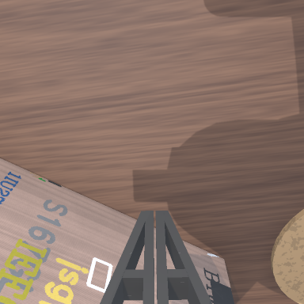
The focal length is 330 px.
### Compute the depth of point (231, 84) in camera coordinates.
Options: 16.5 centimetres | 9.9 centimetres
16.5 centimetres

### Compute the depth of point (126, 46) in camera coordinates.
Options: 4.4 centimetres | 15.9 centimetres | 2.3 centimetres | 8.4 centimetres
15.9 centimetres

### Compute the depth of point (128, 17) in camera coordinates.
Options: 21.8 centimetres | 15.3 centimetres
15.3 centimetres

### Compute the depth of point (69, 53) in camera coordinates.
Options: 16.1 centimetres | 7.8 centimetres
16.1 centimetres

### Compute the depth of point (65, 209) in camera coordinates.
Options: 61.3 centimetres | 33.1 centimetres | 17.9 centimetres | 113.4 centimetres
17.9 centimetres

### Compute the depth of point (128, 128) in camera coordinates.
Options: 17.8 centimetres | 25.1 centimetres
17.8 centimetres

